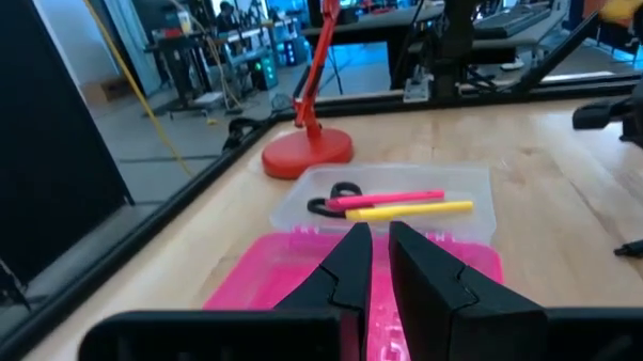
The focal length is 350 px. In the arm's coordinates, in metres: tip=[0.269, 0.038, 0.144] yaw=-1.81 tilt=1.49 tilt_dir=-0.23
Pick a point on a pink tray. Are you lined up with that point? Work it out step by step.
Pink tray: pixel (285, 254)
Where the gripper would land if lowered vertically: below the image
Gap right in the image ≈ -0.093 m
Gap up in the image ≈ 0.195 m
Image right, in the arm's axes = (cos(yaw), sin(yaw)) = (cos(-1.81), sin(-1.81)) = (-0.237, -0.972)
Image up, in the arm's axes = (-sin(yaw), cos(yaw)) = (0.972, -0.237)
Move = gap right * image right + gap up * image up = -0.093 * (-0.237, -0.972) + 0.195 * (0.972, -0.237) = (0.212, 0.044) m
New position = tip + move = (0.269, 0.038) + (0.212, 0.044) = (0.481, 0.082) m
Distance to move = sqrt(0.212^2 + 0.044^2) = 0.217 m
Lined up (within 0.02 m)? 0.217 >= 0.02, so no
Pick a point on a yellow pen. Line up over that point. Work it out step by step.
Yellow pen: pixel (374, 215)
Where the gripper would land if lowered vertically: below the image
Gap right in the image ≈ 0.003 m
Gap up in the image ≈ 0.233 m
Image right, in the arm's axes = (cos(yaw), sin(yaw)) = (cos(-1.81), sin(-1.81)) = (-0.237, -0.972)
Image up, in the arm's axes = (-sin(yaw), cos(yaw)) = (0.972, -0.237)
Move = gap right * image right + gap up * image up = 0.003 * (-0.237, -0.972) + 0.233 * (0.972, -0.237) = (0.226, -0.058) m
New position = tip + move = (0.269, 0.038) + (0.226, -0.058) = (0.495, -0.020) m
Distance to move = sqrt(0.226^2 + (-0.058)^2) = 0.233 m
Lined up already (within 0.02 m)? 0.233 >= 0.02, so no
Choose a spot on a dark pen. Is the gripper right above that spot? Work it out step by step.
Dark pen: pixel (639, 249)
Where the gripper would land if lowered vertically: below the image
Gap right in the image ≈ 0.227 m
Gap up in the image ≈ 0.151 m
Image right, in the arm's axes = (cos(yaw), sin(yaw)) = (cos(-1.81), sin(-1.81)) = (-0.237, -0.972)
Image up, in the arm's axes = (-sin(yaw), cos(yaw)) = (0.972, -0.237)
Move = gap right * image right + gap up * image up = 0.227 * (-0.237, -0.972) + 0.151 * (0.972, -0.237) = (0.093, -0.256) m
New position = tip + move = (0.269, 0.038) + (0.093, -0.256) = (0.362, -0.218) m
Distance to move = sqrt(0.093^2 + (-0.256)^2) = 0.272 m
Lined up (within 0.02 m)? 0.272 >= 0.02, so no
